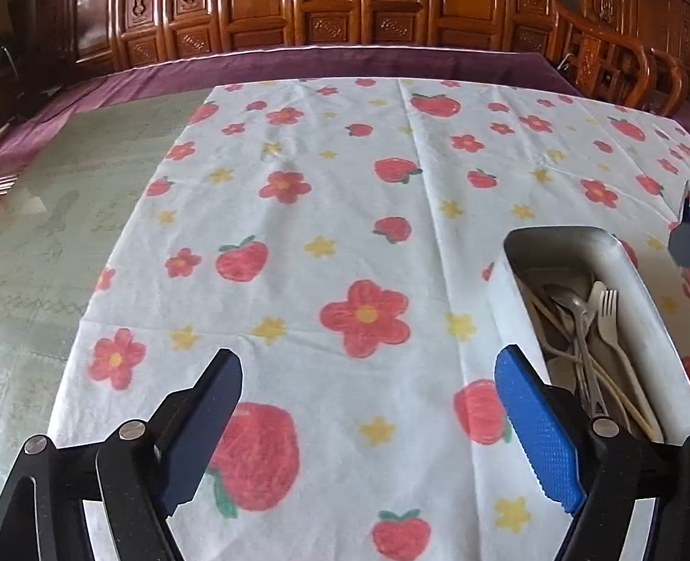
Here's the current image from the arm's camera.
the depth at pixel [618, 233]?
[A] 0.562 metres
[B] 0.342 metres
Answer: B
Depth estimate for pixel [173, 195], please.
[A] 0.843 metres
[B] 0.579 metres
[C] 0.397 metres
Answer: C
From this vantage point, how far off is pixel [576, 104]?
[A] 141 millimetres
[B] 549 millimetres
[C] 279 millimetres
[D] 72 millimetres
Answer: B
